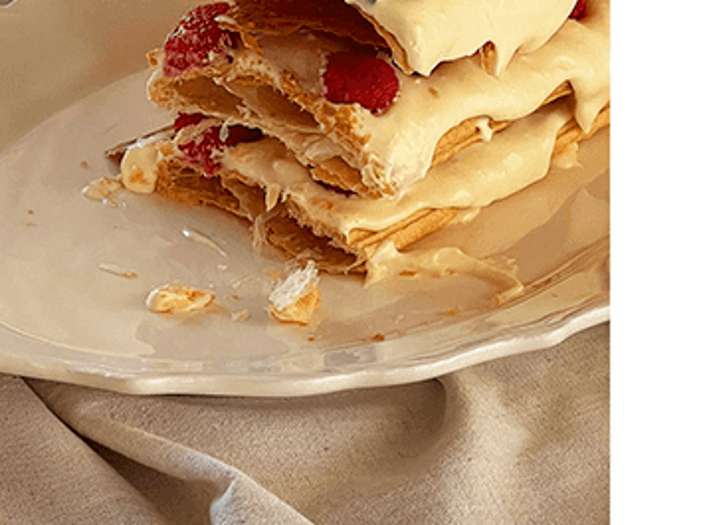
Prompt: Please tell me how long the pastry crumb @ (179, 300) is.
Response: Somewhere around 1.9 centimeters.

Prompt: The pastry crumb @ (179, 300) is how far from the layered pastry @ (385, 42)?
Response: My estimate is 9.6 centimeters.

